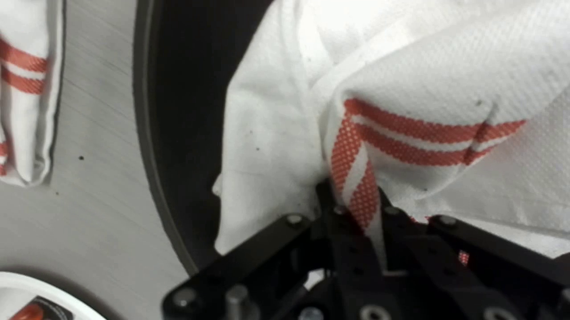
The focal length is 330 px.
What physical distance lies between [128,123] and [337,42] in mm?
139

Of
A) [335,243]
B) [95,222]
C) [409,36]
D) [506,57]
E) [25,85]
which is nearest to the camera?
[335,243]

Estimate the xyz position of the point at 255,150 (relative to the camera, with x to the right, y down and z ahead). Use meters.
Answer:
(-0.014, -0.005, 0.159)

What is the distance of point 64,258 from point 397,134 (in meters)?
0.285

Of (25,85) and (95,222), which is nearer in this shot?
(25,85)

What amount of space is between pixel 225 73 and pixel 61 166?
0.154 metres

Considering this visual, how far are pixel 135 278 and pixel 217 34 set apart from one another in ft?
0.683

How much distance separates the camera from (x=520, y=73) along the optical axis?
124 mm

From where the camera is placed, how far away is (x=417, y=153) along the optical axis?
15.0 cm

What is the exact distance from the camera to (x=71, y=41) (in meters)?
0.194

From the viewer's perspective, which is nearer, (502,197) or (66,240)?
(502,197)

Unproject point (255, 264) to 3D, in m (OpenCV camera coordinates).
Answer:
(-0.009, 0.030, 0.096)

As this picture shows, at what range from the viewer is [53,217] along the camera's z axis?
0.847 feet

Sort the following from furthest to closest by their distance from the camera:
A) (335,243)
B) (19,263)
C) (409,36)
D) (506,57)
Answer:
(19,263), (409,36), (506,57), (335,243)

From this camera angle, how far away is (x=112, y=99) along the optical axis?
0.663 ft

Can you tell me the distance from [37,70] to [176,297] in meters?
0.179

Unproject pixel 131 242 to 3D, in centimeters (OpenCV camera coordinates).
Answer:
(-11.6, 6.1, 24.6)

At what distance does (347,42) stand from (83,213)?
22.7cm

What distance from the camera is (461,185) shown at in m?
0.172

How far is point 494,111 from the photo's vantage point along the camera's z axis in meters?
0.133

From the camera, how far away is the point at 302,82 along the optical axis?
15.0 cm

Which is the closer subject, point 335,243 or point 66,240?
point 335,243

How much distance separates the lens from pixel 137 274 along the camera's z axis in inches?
10.20
